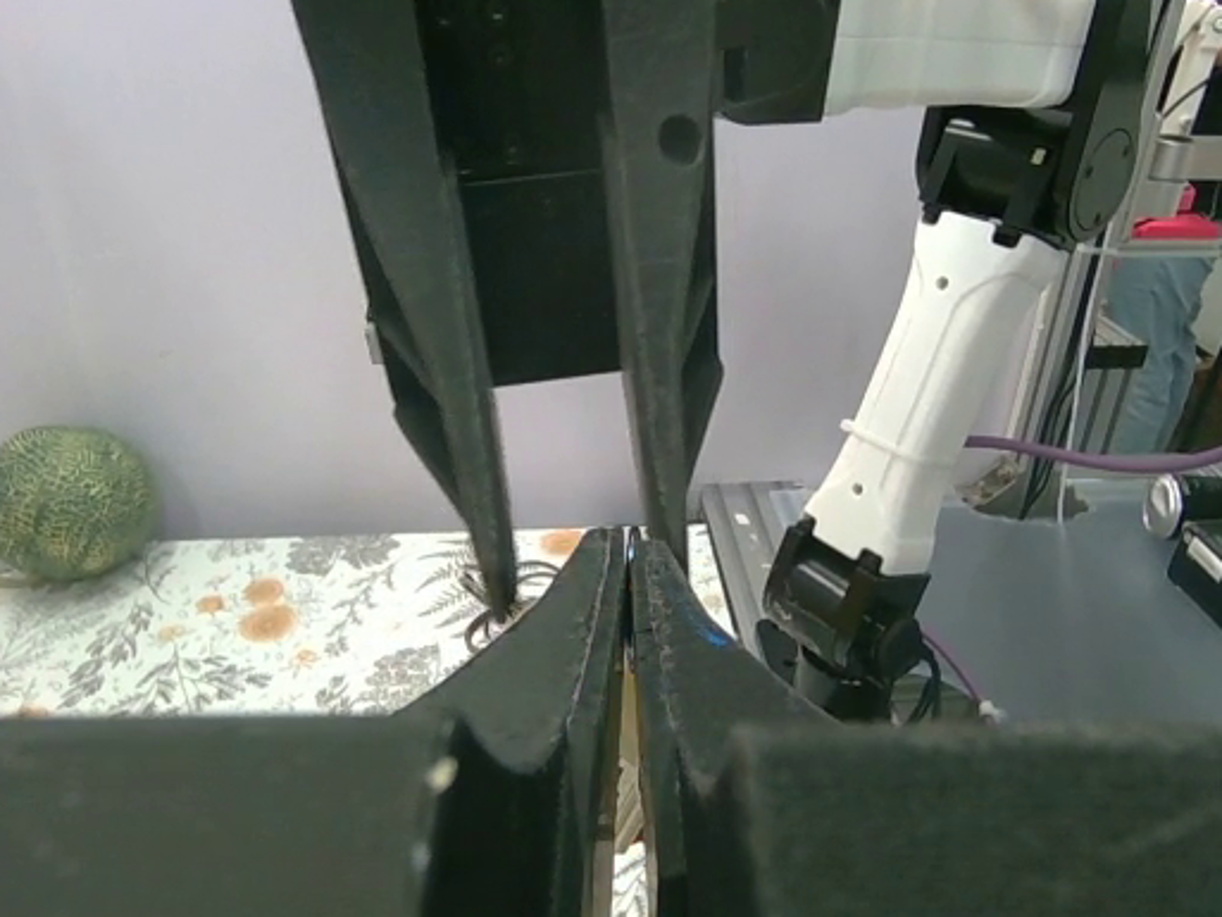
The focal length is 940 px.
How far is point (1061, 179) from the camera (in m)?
0.435
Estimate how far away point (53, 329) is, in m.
0.723
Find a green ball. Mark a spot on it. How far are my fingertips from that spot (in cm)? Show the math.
Where the fingertips would meet: at (627, 553), depth ~ 14.9 cm
Green ball: at (65, 501), depth ~ 66.6 cm
Ahead = object depth - fingertip depth = 66.6 - 14.9 = 51.7 cm
Right of the fingertips ~ -40.9 cm
Down from the fingertips ~ 2.6 cm
Straight-line distance = sqrt(ahead**2 + right**2 + down**2) = sqrt(51.7**2 + (-40.9)**2 + 2.6**2) = 66.0 cm
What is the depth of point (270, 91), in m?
0.657
